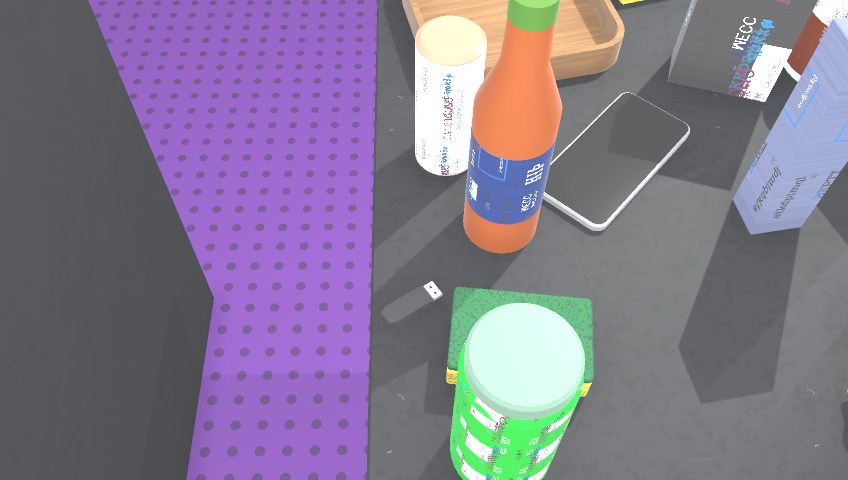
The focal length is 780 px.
(1) i need the depth for the jar at (514, 393)
I need it in mm. Tell me briefly.
Solution: Approximately 399 mm.
(2) Is the phone at (612, 160) farther from the camera than the bottle at (513, 132)?
Solution: Yes.
(3) How much deeper does the point at (308, 406) sit in the image than the point at (509, 406) (mm)? Answer in a sentence.
Solution: Depth difference is 996 mm.
(4) How far is the can at (446, 91) located from the bottle at (513, 132) (mm)? Answer in a sentence.
Solution: My estimate is 93 mm.
(5) The can at (446, 91): less than 1300 mm from camera?
Solution: Yes.
(6) Please give distance of the jar at (514, 393) from the point at (734, 46). I need it in mm. Tell me briefly.
Solution: About 440 mm, straight-line.
